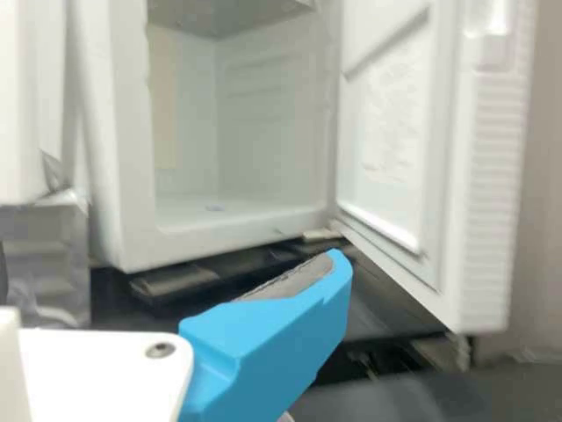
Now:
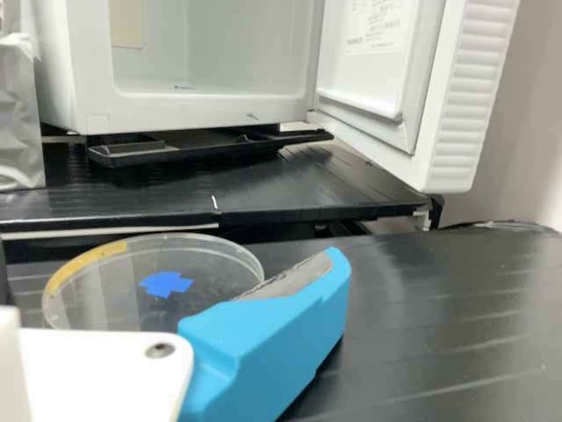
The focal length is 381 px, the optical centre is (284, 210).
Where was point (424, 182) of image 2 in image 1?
[455, 322]
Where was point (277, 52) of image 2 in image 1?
[299, 168]
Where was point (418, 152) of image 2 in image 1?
[445, 292]
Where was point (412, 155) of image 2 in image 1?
[439, 293]
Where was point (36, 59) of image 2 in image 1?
[89, 204]
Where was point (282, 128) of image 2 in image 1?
[306, 236]
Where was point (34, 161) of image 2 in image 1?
[81, 302]
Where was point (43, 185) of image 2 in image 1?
[88, 324]
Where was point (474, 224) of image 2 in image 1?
[515, 358]
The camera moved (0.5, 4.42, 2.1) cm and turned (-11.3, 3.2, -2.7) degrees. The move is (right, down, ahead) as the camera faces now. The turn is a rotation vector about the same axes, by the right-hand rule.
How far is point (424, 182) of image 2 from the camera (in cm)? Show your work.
Match in image 1: (455, 322)
Lens distortion: small
Corrected for the turn = (455, 322) rotated by (11.3, -3.2, 2.7) degrees = (421, 249)
Disparity in y = 249 - 182 = 67 px
Pixels from centre = 249 - 210 = 39 px
Depth = (focal length * move down - pixels from centre * move ahead) / disparity = (381 * 4.42 - 39 * 2.1) / 67 = (1684.02 - 81.9) / 67 = 1602.12 / 67 = 23.9 cm
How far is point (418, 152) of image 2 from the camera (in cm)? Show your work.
Match in image 1: (445, 292)
Lens distortion: small
Corrected for the turn = (445, 292) rotated by (11.3, -3.2, 2.7) degrees = (415, 221)
Disparity in y = 221 - 152 = 69 px
Pixels from centre = 221 - 210 = 11 px
Depth = (focal length * move down - pixels from centre * move ahead) / disparity = (381 * 4.42 - 11 * 2.1) / 69 = (1684.02 - 23.1) / 69 = 1660.92 / 69 = 24.1 cm
